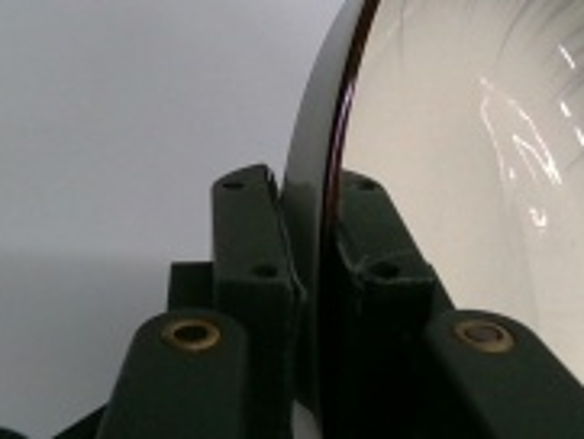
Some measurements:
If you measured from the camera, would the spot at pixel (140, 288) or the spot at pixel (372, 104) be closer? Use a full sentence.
Of the spot at pixel (140, 288) and the spot at pixel (372, 104), the one in front from the camera's view is the spot at pixel (372, 104).
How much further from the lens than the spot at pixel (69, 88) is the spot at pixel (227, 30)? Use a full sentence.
Subtracting the depth of the spot at pixel (69, 88) from that of the spot at pixel (227, 30) gives 0.067 meters.
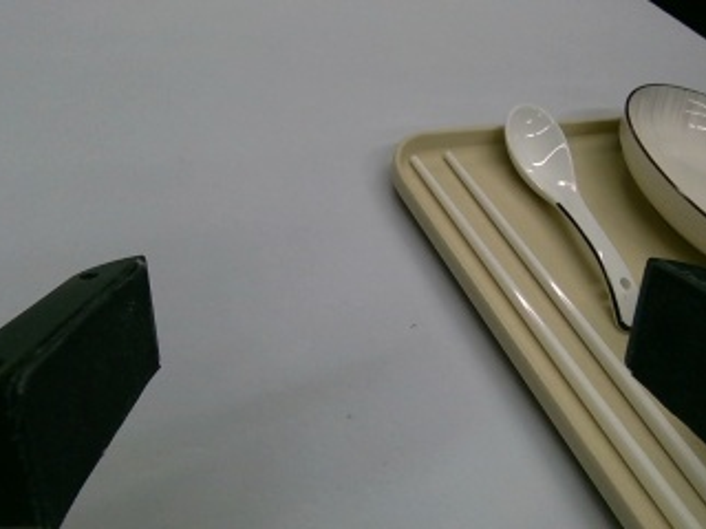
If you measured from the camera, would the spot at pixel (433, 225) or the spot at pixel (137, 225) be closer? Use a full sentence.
Of the spot at pixel (433, 225) and the spot at pixel (137, 225), the one in front from the camera's view is the spot at pixel (137, 225).
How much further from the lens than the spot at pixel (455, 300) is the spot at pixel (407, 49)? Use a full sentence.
Subtracting the depth of the spot at pixel (455, 300) from that of the spot at pixel (407, 49) gives 0.135 meters.
